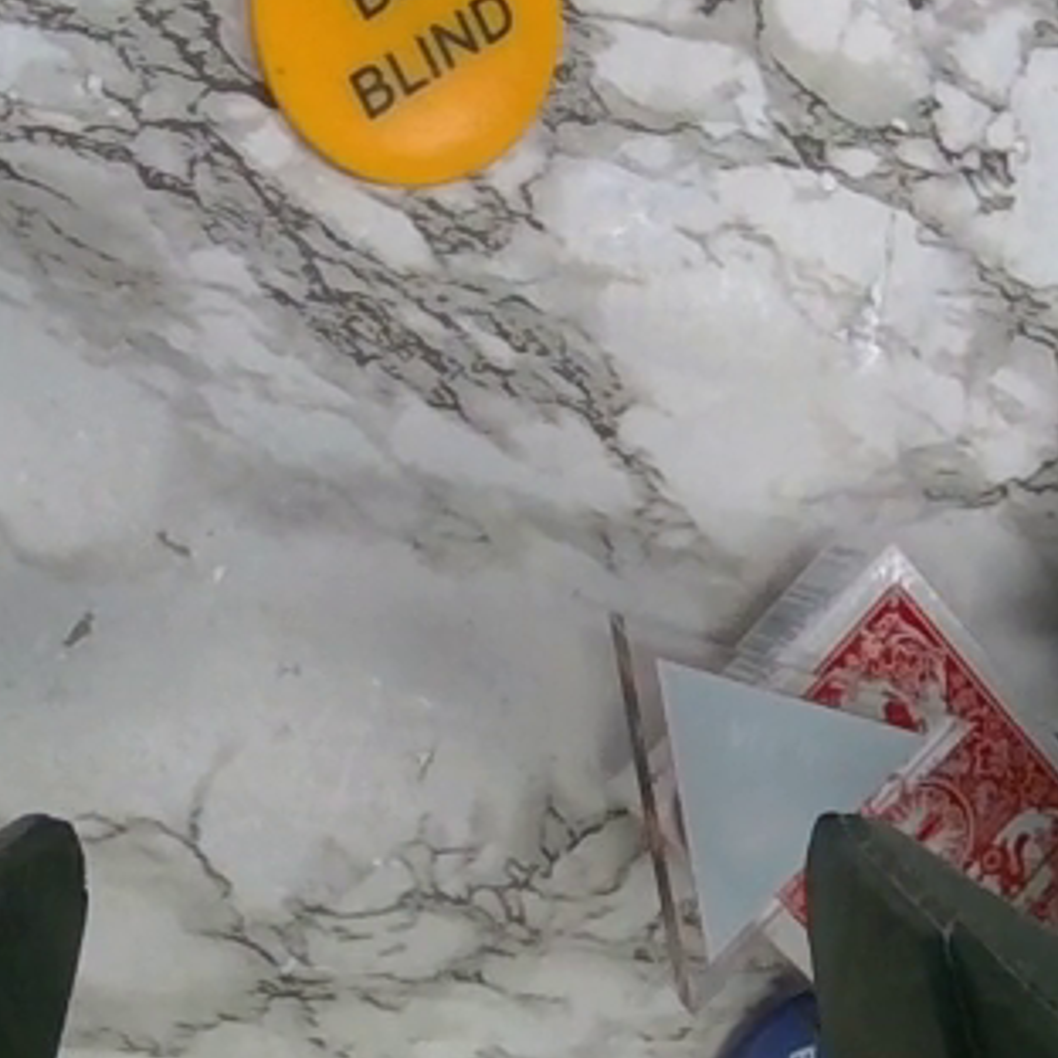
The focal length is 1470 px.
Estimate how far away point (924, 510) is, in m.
0.29
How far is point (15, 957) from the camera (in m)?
0.13
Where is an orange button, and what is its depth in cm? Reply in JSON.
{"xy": [405, 8], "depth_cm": 21.7}
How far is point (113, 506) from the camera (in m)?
0.23
